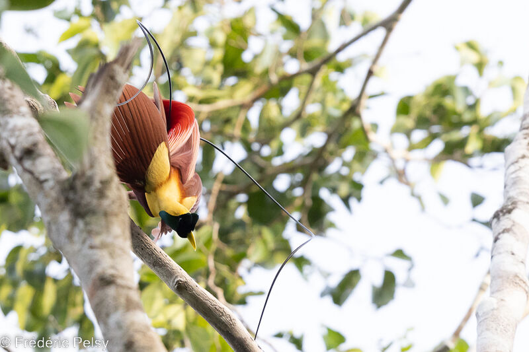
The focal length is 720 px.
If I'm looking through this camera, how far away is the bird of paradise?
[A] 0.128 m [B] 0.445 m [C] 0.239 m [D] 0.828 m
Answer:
D
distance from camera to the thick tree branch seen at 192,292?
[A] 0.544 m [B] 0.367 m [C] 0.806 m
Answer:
C
